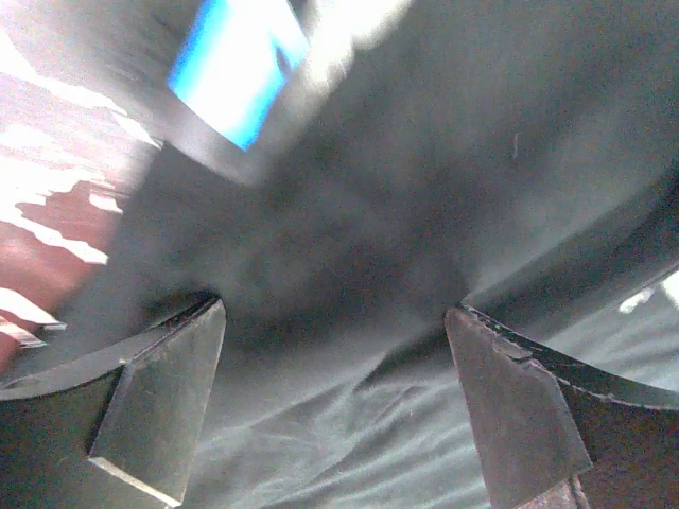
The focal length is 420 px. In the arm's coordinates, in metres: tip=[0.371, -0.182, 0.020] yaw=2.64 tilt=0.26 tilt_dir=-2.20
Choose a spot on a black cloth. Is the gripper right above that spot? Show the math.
Black cloth: at (424, 212)
Where the gripper would land: (335, 304)
Gap right in the image ≈ 0.028 m
Gap up in the image ≈ 0.038 m
Image right, in the arm's axes = (cos(yaw), sin(yaw)) = (cos(2.64), sin(2.64)) = (-0.877, 0.481)
Image up, in the arm's axes = (-sin(yaw), cos(yaw)) = (-0.481, -0.877)
Move = gap right * image right + gap up * image up = 0.028 * (-0.877, 0.481) + 0.038 * (-0.481, -0.877) = (-0.043, -0.020) m
New position = tip + move = (0.371, -0.182) + (-0.043, -0.020) = (0.328, -0.202) m
Length of the move = sqrt((-0.043)^2 + (-0.020)^2) = 0.047 m
Lined up (within 0.02 m)? 0.047 >= 0.02, so no
